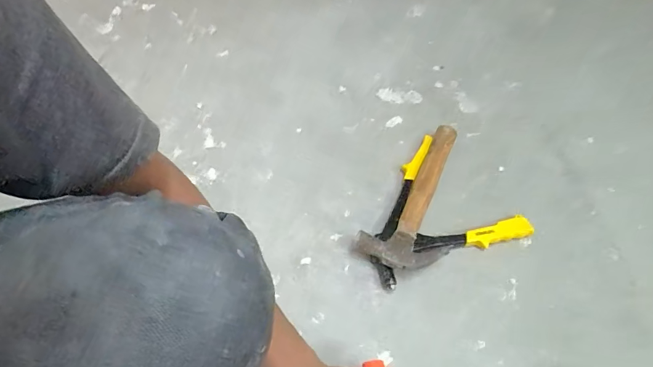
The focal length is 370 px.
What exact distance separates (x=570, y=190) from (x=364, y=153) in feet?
1.14

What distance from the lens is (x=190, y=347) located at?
6.08 inches

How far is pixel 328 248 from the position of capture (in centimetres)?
58.6

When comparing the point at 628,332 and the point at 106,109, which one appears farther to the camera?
the point at 628,332

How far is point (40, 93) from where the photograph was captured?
7.99 inches

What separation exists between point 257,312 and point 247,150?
53.2cm

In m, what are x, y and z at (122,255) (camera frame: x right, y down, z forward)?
(-0.086, 0.031, 0.158)

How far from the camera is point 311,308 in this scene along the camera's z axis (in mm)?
539

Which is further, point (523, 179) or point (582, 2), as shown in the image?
point (582, 2)

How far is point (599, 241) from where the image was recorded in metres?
0.59

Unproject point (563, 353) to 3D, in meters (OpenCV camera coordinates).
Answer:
(0.317, 0.228, 0.500)

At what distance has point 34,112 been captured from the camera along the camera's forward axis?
205 mm

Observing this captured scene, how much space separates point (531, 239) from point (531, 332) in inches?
5.53

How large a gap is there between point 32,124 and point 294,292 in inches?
16.15

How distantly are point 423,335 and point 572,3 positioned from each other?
77.9 cm

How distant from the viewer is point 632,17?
814mm

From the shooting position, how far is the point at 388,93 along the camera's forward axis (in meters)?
0.75

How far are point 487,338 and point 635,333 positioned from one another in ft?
0.72

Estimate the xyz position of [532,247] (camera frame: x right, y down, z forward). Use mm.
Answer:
(317, 99, 574)

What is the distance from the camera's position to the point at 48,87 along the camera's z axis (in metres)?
0.20

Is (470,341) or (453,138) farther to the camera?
(453,138)

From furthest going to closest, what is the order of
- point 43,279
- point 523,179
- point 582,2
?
point 582,2
point 523,179
point 43,279

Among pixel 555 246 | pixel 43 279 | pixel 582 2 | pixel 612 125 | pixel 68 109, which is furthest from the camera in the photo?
pixel 582 2
